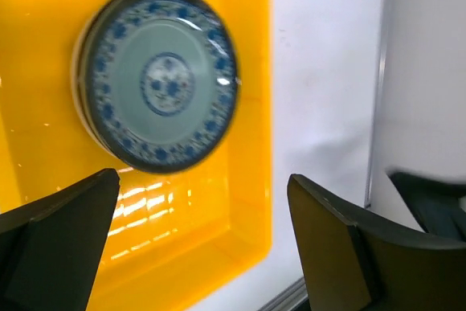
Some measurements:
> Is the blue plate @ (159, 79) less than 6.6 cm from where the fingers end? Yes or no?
no
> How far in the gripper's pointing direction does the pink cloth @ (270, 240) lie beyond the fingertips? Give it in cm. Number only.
pink cloth not found
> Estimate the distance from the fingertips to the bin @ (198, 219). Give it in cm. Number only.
23.0
